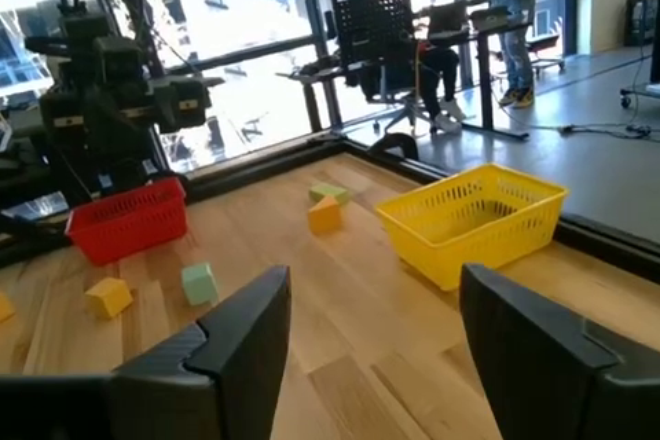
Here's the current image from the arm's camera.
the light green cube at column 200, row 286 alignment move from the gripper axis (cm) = left: 15.4; down: 18.2
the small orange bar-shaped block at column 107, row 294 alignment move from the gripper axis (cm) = left: 25.6; down: 19.7
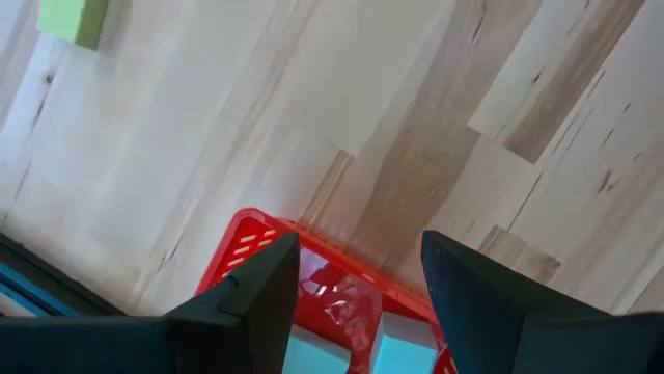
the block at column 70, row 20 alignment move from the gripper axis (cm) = left: 17.4; up: 8.4
